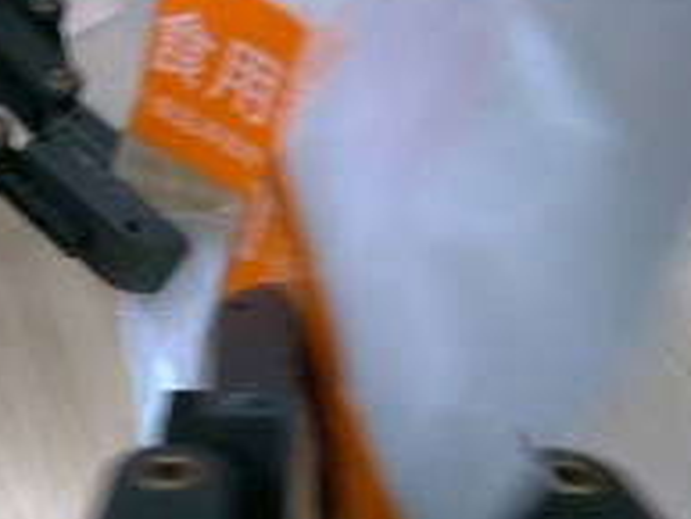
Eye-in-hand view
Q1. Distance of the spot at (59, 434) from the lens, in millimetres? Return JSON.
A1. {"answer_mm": 227}

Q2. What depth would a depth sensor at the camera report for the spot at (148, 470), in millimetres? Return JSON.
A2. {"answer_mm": 68}

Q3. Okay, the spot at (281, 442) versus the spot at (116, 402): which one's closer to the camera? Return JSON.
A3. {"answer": "spot at (281, 442)"}

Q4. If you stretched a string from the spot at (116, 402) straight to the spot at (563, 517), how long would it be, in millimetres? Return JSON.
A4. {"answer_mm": 188}

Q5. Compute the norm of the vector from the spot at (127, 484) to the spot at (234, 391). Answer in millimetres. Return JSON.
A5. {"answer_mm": 17}

